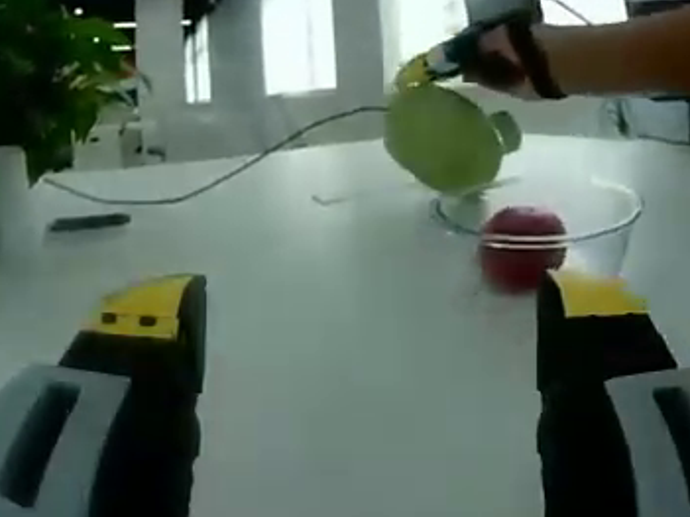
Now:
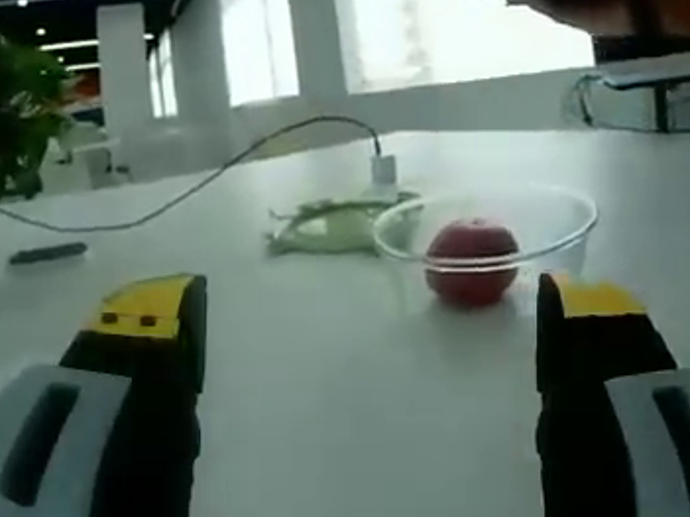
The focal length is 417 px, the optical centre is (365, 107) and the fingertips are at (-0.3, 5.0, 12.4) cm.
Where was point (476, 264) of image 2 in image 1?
[531, 241]
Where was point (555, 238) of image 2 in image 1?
[602, 225]
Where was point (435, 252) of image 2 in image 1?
[487, 235]
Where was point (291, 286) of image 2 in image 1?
[325, 270]
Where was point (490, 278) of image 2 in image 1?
[540, 259]
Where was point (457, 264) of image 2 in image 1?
[512, 241]
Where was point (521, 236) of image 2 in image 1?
[570, 222]
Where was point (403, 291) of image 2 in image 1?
[445, 275]
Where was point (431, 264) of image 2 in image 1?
[487, 240]
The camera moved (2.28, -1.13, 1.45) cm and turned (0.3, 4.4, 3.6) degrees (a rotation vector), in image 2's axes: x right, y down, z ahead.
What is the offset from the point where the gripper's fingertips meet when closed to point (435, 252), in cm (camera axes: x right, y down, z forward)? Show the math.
Match in image 1: (487, 235)
Lens distortion: too large to triangulate
Depth ≈ 28.4 cm
Right of the camera ≈ 5.0 cm
Down from the camera ≈ 10.4 cm
From the fingertips = (right, down, depth) − fingertips = (5.0, 10.4, 28.4) − (-0.3, 5.0, 12.4) = (5.3, 5.4, 16.0) cm
Between the fingers? no
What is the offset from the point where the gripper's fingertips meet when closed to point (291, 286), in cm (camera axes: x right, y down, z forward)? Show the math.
Match in image 1: (325, 270)
Lens distortion: too large to triangulate
Depth ≈ 34.6 cm
Right of the camera ≈ -6.6 cm
Down from the camera ≈ 16.0 cm
From the fingertips = (right, down, depth) − fingertips = (-6.6, 16.0, 34.6) − (-0.3, 5.0, 12.4) = (-6.3, 11.0, 22.2) cm
Between the fingers? no
